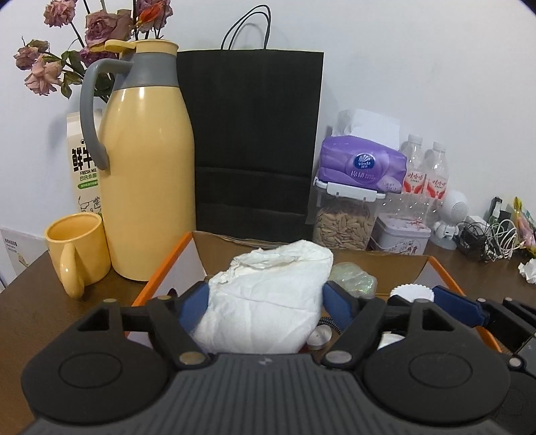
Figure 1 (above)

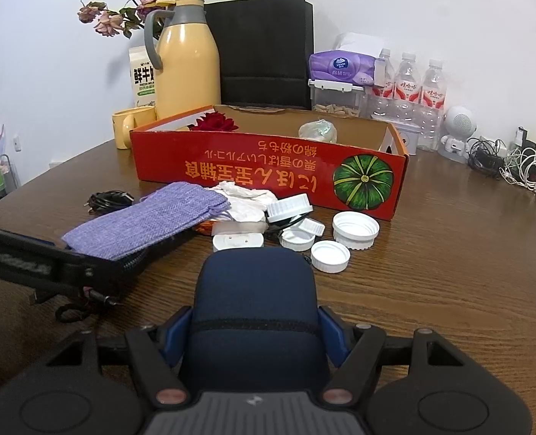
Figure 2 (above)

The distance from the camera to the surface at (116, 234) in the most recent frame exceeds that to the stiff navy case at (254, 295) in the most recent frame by 7 cm.
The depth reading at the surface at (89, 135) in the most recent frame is 95 cm.
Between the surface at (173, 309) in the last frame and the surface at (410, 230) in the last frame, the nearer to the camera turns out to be the surface at (173, 309) in the last frame.
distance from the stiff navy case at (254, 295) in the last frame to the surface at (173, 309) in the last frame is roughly 8 cm
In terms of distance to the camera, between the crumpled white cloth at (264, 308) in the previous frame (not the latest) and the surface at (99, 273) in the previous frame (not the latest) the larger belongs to the surface at (99, 273) in the previous frame (not the latest).
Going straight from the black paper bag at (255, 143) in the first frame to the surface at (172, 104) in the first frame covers 15 cm.
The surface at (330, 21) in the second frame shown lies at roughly 56 cm from the camera.
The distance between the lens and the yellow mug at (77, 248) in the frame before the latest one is 25 cm.
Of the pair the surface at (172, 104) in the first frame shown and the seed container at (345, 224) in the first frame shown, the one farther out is the seed container at (345, 224) in the first frame shown.
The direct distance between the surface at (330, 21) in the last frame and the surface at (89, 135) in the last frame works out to 96 cm.
